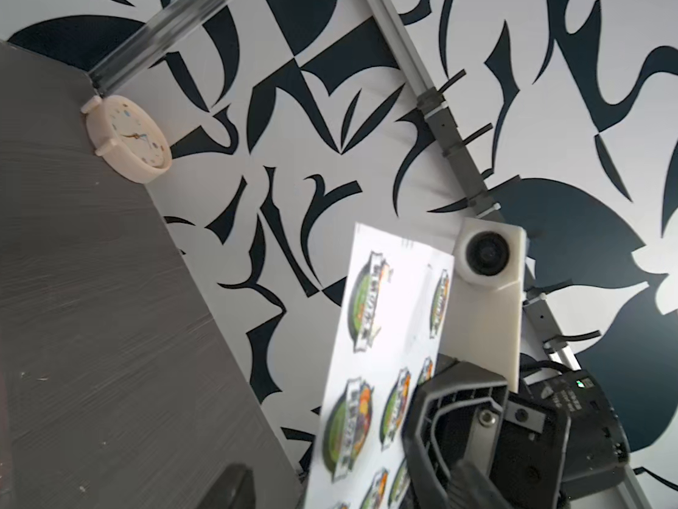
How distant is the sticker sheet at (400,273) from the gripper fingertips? 4.9 centimetres
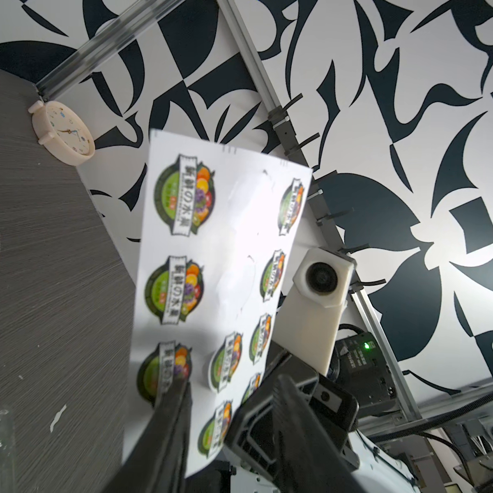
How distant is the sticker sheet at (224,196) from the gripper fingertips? 6.3 centimetres
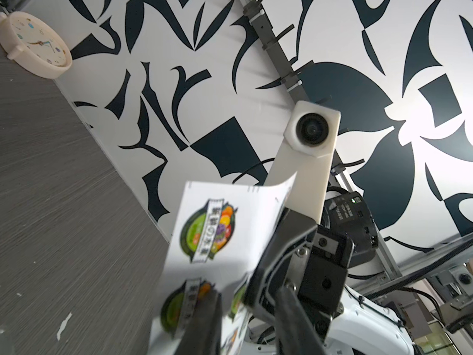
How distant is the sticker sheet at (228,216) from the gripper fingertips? 3.6 centimetres
